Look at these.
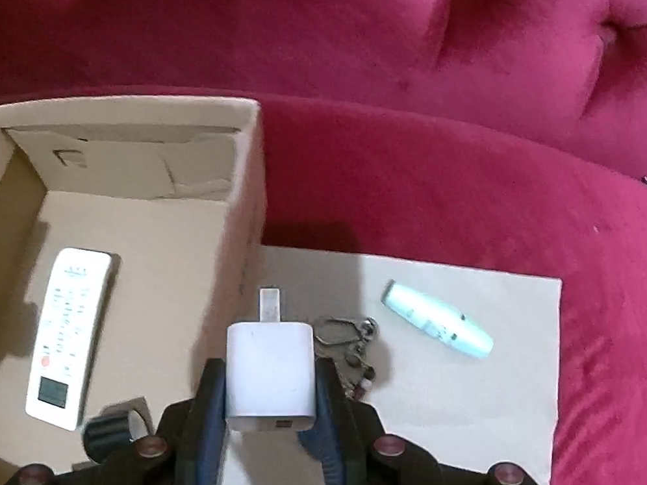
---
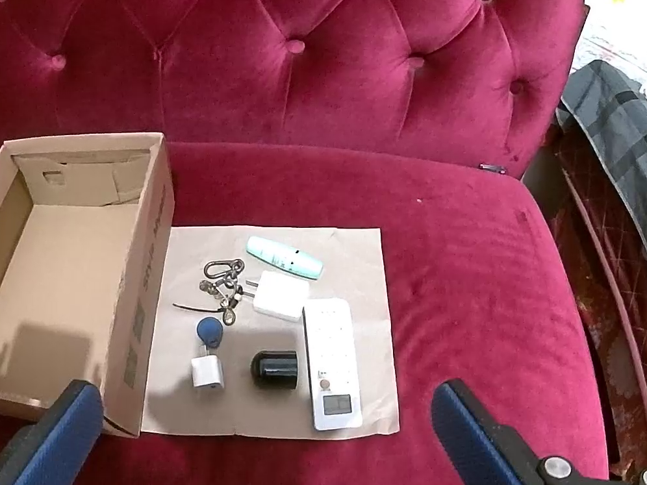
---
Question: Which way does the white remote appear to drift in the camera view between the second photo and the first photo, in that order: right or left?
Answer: Left.

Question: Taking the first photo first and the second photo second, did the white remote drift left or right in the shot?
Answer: Right.

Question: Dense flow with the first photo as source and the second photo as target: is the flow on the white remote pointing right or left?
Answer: Right.

